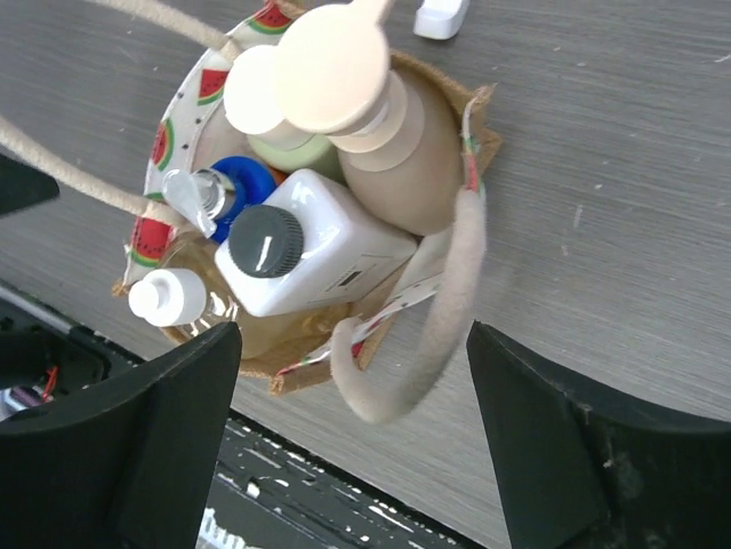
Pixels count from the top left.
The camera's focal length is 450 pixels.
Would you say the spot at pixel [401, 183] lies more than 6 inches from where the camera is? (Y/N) Y
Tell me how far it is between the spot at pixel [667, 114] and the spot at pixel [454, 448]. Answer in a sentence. The distance is about 11.4 inches.
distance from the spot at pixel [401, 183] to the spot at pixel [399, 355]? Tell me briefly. Somewhere around 7.3 inches.
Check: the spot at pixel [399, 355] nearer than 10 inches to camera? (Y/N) N
